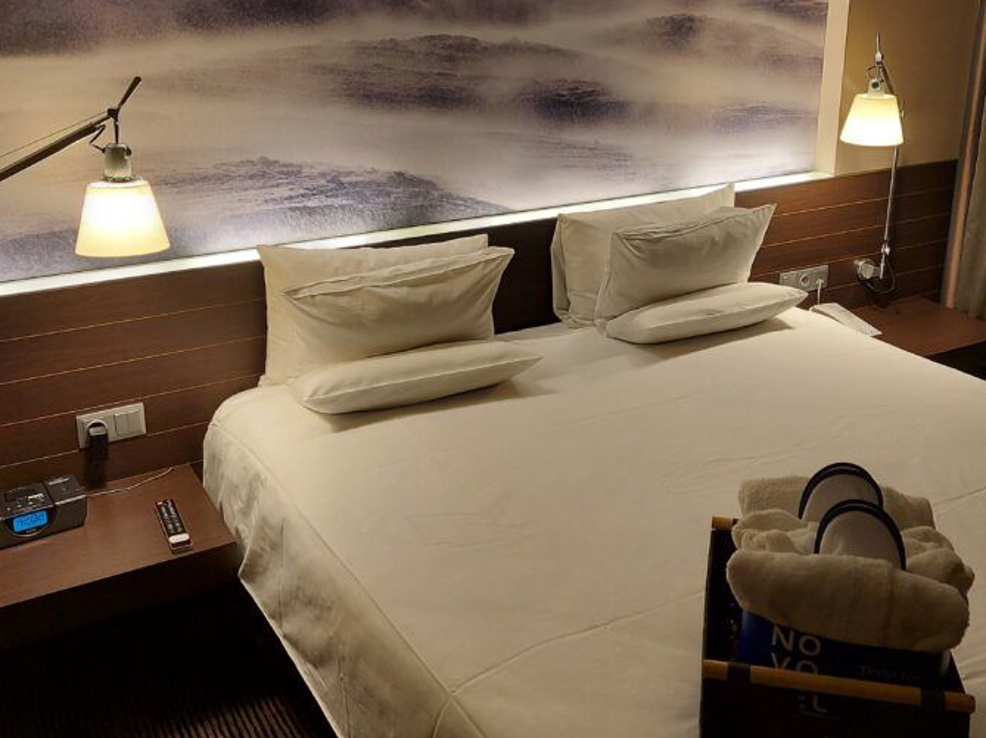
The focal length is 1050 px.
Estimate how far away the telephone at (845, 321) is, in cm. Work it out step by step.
Opposite edges: (814, 305), (881, 335)
True size parallel to the image plane ≈ 24.7 cm
Size in the image = √((881 - 814)² + (335 - 305)²) = 73 px
Depth = focal length · true size / size in the image = 1050 · 24.7 / 73 = 355.3 cm
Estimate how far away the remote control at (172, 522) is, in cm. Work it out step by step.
Opposite edges: (162, 499), (182, 550)
True size parallel to the image plane ≈ 12.2 cm
Size in the image = √((182 - 162)² + (550 - 499)²) = 55 px
Depth = focal length · true size / size in the image = 1050 · 12.2 / 55 = 232.9 cm
